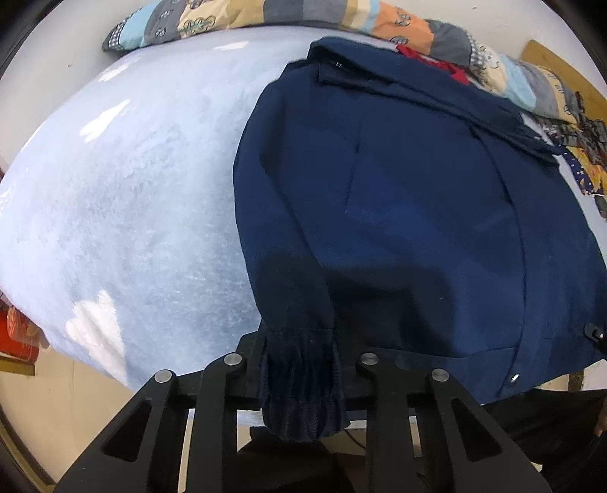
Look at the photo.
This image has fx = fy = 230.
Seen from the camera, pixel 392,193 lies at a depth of 5.6 in.
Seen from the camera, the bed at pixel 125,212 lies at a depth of 5.3 in.
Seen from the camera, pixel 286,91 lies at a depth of 7.1 in.
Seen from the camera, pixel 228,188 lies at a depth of 5.6 in.
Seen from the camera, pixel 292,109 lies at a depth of 6.7 in.
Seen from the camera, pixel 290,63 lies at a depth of 8.9 in.
